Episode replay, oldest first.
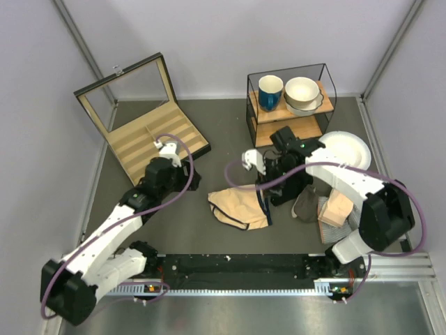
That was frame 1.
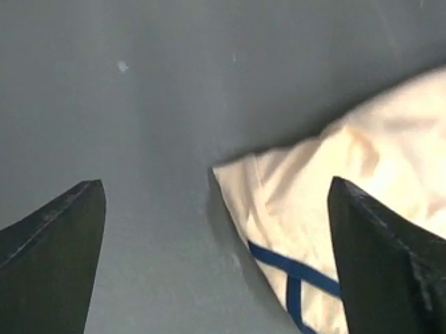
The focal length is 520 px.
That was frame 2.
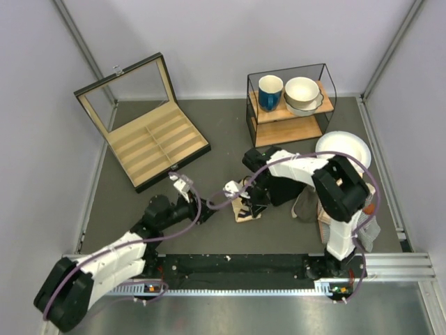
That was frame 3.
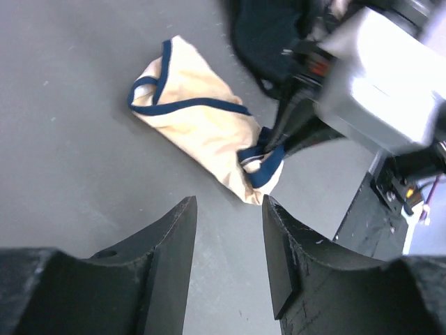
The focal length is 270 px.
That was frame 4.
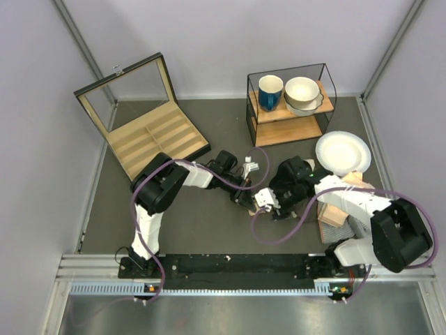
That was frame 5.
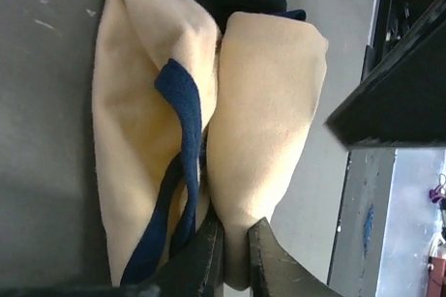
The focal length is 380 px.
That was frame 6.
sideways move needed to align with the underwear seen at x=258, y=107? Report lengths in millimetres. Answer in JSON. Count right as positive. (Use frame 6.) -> {"right_mm": 7}
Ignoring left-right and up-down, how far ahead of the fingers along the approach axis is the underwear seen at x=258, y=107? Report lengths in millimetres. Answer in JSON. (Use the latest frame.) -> {"estimate_mm": 10}
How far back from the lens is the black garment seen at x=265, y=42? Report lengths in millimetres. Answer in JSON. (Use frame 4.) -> {"estimate_mm": 337}
